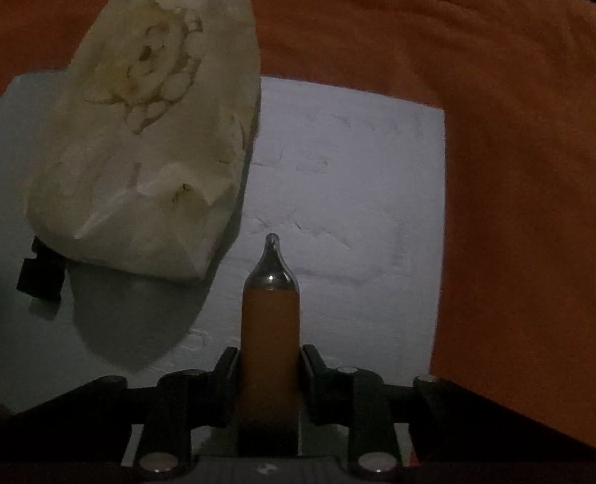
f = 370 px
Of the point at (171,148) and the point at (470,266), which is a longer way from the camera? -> the point at (470,266)
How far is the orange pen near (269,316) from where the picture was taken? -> 5.0 inches
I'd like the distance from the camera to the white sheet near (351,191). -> 8.3 inches
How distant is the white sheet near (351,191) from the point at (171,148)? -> 4.1 inches
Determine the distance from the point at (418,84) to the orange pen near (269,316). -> 9.6 inches
